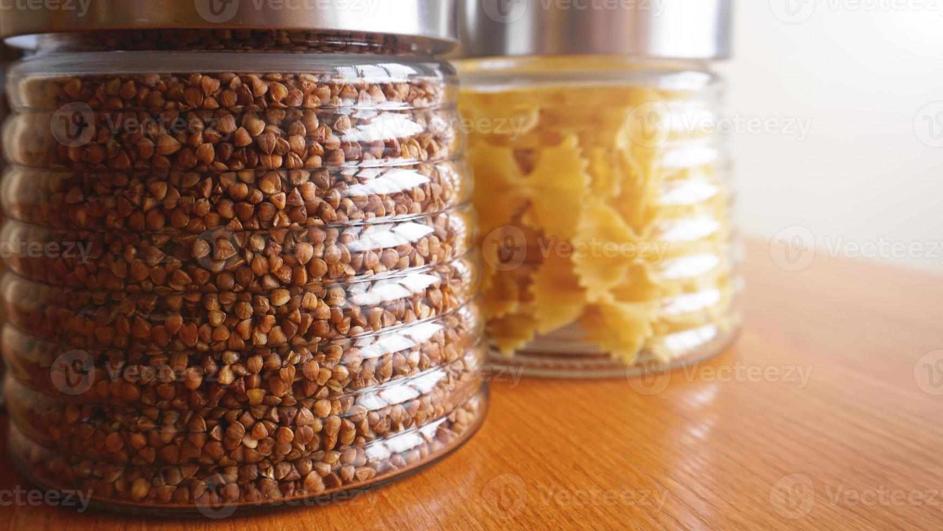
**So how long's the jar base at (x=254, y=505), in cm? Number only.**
10.0

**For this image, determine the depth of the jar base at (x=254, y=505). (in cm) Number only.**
24.7

